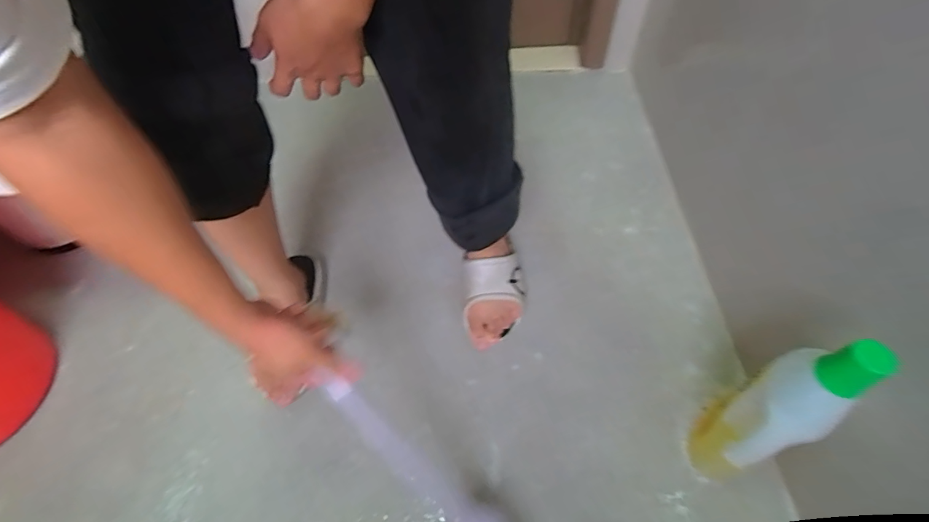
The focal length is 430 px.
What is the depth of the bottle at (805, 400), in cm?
55.0
